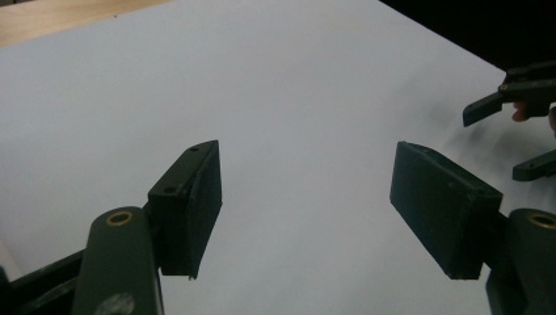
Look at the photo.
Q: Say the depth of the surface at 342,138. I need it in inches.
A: 11.5 in
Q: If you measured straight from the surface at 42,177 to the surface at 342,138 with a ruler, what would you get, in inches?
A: 10.1 in
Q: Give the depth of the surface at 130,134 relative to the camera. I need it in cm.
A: 24.3 cm
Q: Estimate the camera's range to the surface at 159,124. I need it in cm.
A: 25.5 cm
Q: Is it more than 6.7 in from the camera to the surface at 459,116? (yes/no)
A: yes
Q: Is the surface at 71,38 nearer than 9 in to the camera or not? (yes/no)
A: no
